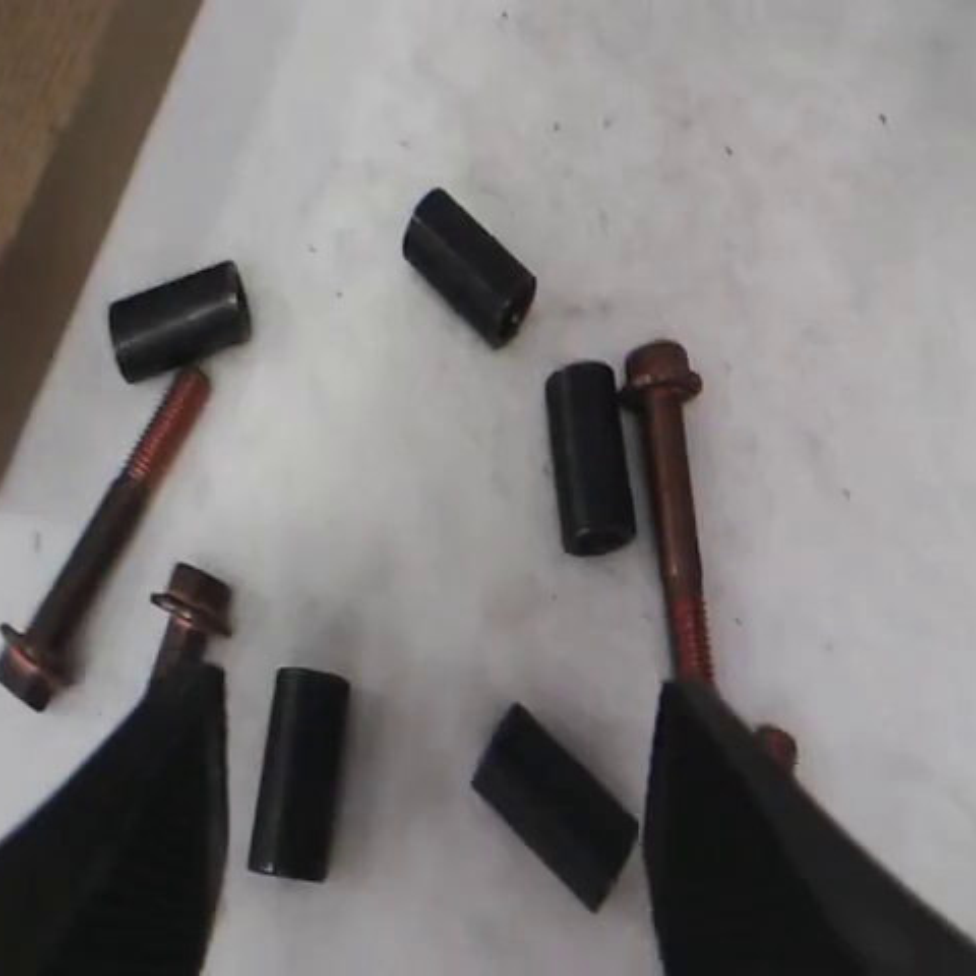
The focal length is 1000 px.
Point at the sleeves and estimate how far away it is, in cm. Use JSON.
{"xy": [590, 458], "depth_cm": 20.0}
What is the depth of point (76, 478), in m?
0.225
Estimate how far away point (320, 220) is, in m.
0.239
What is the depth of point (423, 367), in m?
0.225
